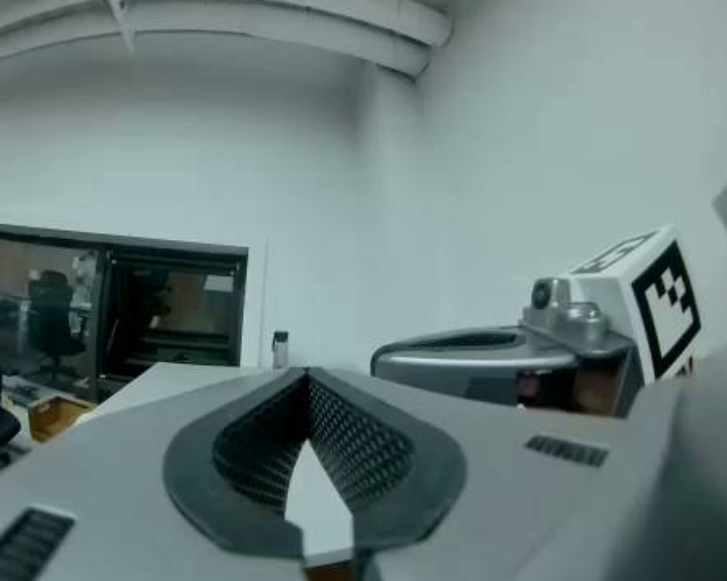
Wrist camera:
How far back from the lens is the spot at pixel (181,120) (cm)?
About 96.9 cm.
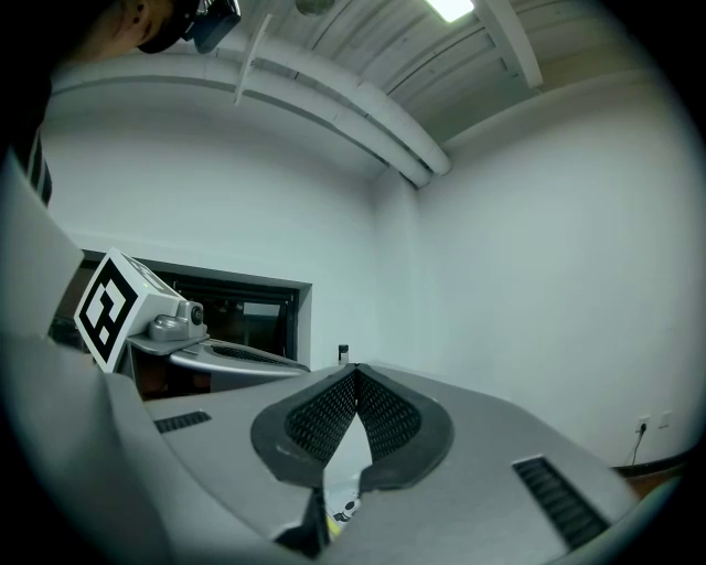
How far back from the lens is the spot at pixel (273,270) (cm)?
About 95.7 cm.
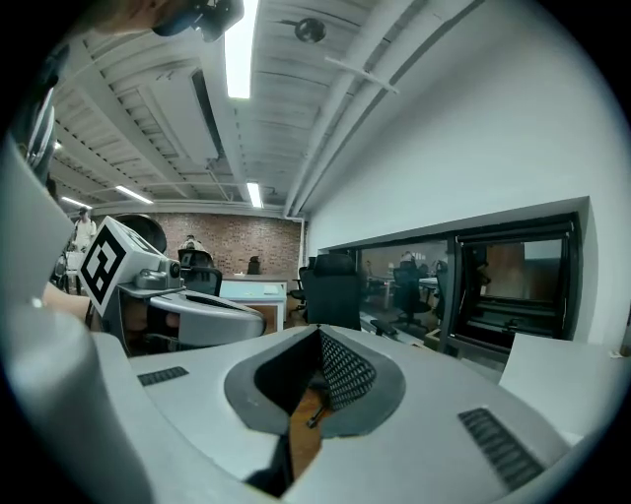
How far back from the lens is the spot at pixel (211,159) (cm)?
About 195.3 cm.
